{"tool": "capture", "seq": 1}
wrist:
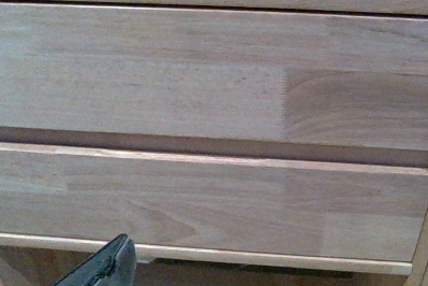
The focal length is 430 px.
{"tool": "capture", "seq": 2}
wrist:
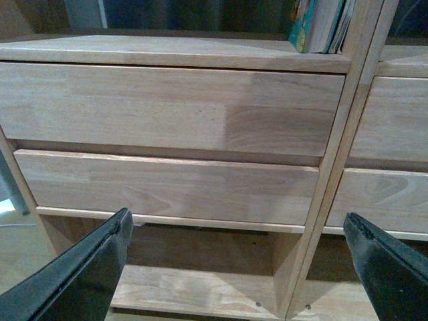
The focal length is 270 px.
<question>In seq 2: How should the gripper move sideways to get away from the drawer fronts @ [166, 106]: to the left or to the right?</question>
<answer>right</answer>
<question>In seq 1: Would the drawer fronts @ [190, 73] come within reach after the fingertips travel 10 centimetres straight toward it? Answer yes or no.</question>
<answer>no</answer>
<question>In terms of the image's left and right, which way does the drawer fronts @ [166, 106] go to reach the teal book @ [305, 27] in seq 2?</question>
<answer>right</answer>
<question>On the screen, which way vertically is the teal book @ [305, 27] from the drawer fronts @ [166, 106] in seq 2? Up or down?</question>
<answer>up</answer>
